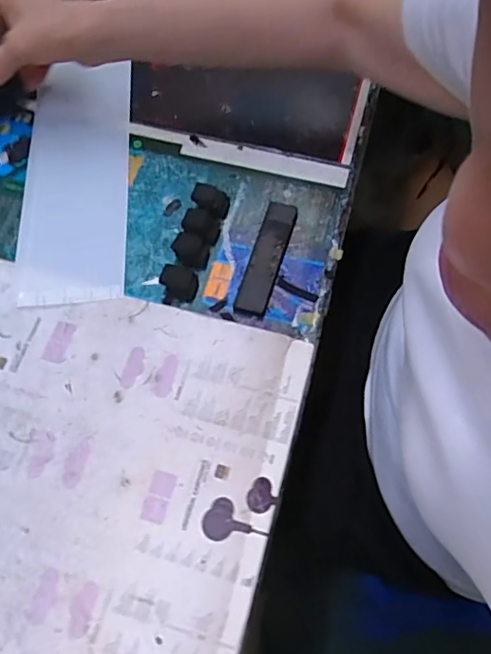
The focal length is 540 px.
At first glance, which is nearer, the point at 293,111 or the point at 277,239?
the point at 277,239

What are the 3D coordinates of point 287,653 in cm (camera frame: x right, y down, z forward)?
(8.4, 65.7, 111.3)

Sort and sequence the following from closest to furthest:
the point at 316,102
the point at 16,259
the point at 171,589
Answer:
the point at 171,589
the point at 16,259
the point at 316,102

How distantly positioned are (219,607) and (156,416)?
147 mm

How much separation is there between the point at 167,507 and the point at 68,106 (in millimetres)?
416

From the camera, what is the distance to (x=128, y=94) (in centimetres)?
57.5

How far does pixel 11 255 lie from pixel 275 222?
0.818ft

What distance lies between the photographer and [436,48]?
0.347 m

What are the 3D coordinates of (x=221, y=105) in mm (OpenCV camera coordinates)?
(-25, -232, 561)

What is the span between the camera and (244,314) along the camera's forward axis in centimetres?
47.6

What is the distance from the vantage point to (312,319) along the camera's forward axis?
0.470 meters

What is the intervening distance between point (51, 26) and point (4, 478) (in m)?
0.381

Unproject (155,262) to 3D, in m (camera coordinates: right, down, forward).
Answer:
(-0.084, -0.060, 0.500)

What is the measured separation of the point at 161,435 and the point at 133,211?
220 mm

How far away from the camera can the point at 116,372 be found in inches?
18.04

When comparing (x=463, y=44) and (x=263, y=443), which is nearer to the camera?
(x=463, y=44)

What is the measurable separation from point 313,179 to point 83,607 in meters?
0.418

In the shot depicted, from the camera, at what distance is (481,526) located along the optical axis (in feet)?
0.901

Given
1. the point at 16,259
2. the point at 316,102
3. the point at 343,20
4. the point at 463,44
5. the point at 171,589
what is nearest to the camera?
the point at 463,44

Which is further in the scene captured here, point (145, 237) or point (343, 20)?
point (145, 237)

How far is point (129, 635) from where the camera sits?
15.14 inches

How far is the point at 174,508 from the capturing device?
0.415 m

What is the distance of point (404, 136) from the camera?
4.134ft
